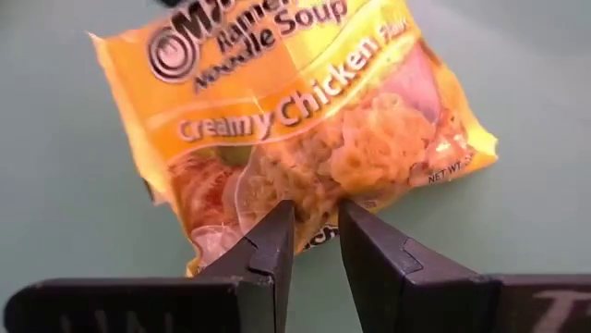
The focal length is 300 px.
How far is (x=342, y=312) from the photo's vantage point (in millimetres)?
125

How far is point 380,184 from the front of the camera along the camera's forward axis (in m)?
0.105

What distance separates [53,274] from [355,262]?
6.19 inches

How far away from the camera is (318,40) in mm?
99

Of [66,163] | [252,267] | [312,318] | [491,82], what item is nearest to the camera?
[252,267]

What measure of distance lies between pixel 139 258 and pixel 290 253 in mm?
100

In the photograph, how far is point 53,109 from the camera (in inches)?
7.82

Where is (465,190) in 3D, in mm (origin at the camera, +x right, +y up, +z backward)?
(76, -10, -134)

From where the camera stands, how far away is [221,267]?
0.063m

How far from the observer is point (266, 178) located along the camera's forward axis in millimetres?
104

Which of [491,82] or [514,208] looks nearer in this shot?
[514,208]

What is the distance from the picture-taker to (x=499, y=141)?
139 millimetres

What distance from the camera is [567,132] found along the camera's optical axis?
13.5 cm

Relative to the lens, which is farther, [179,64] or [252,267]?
[179,64]

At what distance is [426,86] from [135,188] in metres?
0.150

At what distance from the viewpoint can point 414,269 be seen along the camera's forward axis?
0.204 feet

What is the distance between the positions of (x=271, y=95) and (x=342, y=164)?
33mm

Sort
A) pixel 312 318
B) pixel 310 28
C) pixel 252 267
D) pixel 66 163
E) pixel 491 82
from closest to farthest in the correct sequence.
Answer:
1. pixel 252 267
2. pixel 310 28
3. pixel 312 318
4. pixel 491 82
5. pixel 66 163

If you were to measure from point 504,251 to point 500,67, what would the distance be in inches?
3.64

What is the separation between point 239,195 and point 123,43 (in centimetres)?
7.0

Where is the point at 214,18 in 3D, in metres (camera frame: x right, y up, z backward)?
(-0.027, 0.050, -0.103)

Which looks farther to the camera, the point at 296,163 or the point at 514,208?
the point at 514,208

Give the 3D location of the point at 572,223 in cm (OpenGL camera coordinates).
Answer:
(11.2, -2.3, -12.1)
